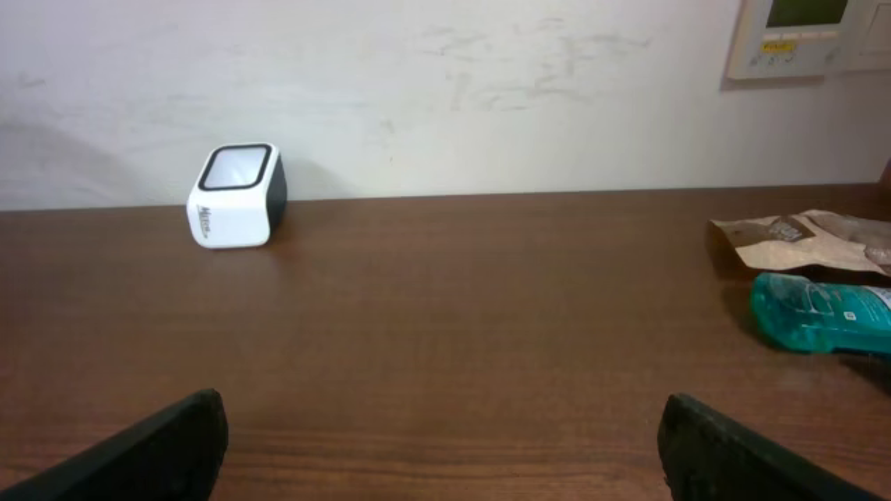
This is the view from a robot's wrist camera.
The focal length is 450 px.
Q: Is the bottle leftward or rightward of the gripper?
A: right
